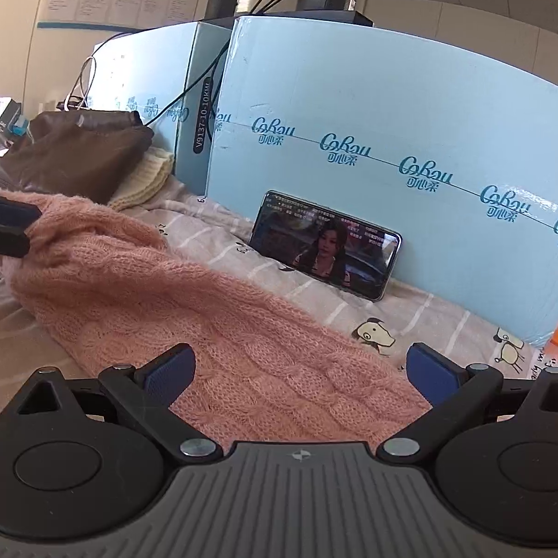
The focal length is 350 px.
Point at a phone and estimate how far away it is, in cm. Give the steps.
Position in the image: (345, 251)
Edges: (256, 218), (392, 269)
Apparent size = √((392 − 256)² + (269 − 218)²) = 145 px
Real size ≈ 16.0 cm
Distance from the camera = focal length × real size / apparent size = 350 × 16.0 / 145 = 38.6 cm
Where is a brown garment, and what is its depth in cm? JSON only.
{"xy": [74, 153], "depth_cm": 38.4}
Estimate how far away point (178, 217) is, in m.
0.397
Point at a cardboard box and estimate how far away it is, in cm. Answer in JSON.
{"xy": [496, 172], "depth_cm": 28.6}
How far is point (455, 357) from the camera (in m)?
0.281
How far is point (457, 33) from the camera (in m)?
2.900
